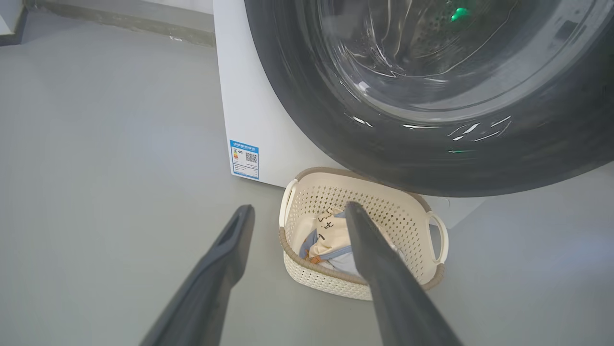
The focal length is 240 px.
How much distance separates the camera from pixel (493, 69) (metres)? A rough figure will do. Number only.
0.33
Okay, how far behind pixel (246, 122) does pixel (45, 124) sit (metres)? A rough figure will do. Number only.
0.17
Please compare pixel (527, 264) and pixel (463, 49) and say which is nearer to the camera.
pixel (463, 49)
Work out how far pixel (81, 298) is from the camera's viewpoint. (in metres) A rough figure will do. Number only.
0.39
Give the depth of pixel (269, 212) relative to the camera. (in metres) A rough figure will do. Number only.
0.56
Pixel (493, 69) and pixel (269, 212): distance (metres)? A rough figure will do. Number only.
0.49
